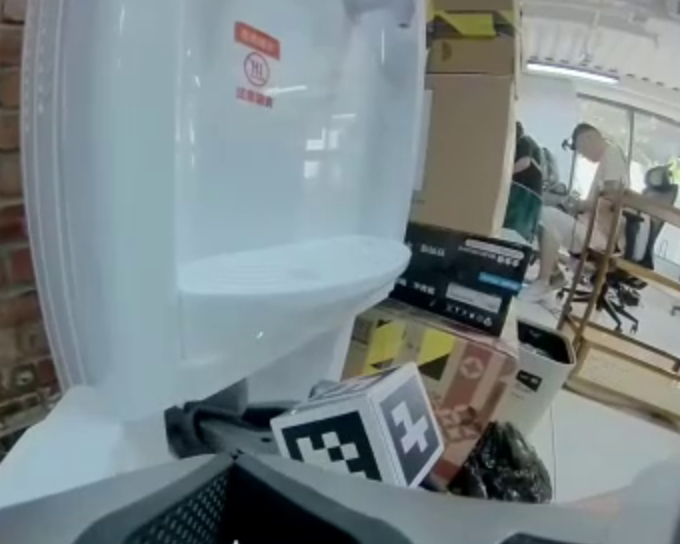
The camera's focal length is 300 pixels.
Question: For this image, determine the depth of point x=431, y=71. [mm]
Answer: 419 millimetres.

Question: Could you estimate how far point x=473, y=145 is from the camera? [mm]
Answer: 428 millimetres.

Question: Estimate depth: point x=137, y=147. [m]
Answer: 0.072 metres.

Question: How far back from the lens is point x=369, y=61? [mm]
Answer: 242 millimetres.

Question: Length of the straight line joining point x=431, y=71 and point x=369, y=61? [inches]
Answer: 9.3 inches.

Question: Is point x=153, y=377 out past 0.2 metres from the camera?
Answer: Nope.

